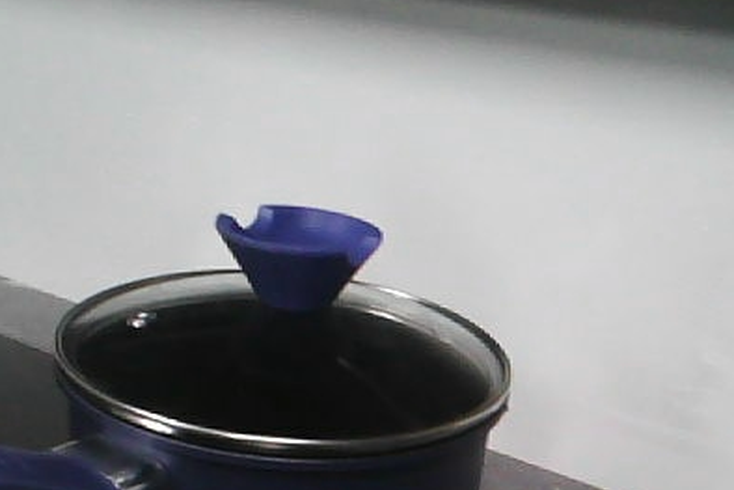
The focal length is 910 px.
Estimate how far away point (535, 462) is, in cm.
61.3
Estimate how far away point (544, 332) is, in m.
0.579
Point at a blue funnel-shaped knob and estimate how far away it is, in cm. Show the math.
Location: (300, 256)
Endpoints: (235, 258), (367, 258)
Size in the image = 367 - 235 = 132 px
Actual size: about 4.6 cm
Depth = focal length * actual size / size in the image = 910 * 4.6 / 132 = 31.7 cm
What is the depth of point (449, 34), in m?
0.553
